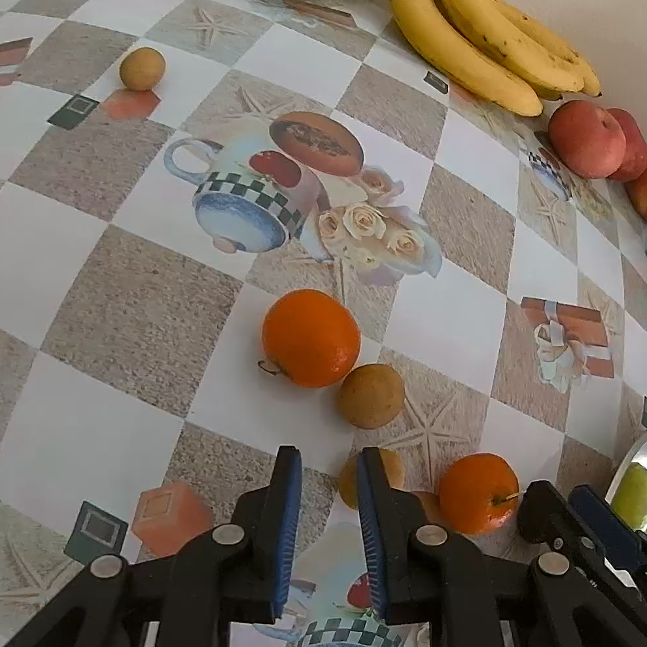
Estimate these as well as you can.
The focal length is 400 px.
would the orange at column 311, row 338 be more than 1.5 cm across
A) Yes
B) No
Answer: A
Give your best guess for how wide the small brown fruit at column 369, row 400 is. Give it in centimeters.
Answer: 2.4 cm.
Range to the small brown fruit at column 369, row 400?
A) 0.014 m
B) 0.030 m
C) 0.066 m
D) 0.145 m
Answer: D
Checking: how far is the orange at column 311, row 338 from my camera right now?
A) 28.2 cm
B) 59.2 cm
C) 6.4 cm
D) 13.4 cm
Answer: D
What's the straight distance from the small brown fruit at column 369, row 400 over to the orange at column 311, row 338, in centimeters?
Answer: 3.2 cm.
